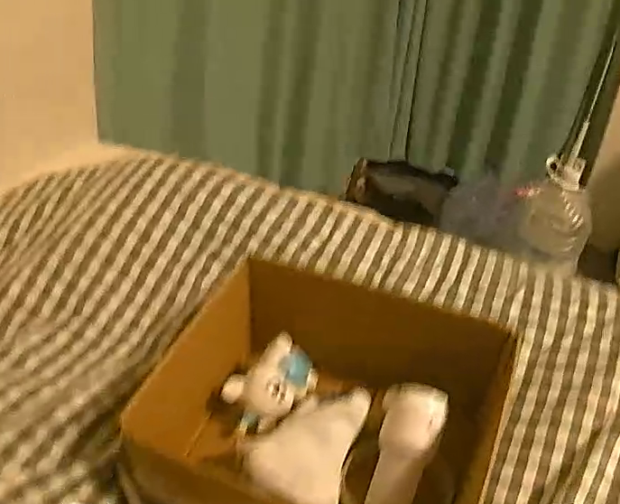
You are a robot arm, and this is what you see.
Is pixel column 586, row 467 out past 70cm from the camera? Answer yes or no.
no

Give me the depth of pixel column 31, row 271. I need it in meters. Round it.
about 0.48m

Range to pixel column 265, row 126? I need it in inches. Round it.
about 63in

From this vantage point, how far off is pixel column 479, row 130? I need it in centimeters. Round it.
about 223cm

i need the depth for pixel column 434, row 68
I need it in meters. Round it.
about 2.20m

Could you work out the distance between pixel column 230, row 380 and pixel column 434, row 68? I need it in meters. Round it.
about 2.05m

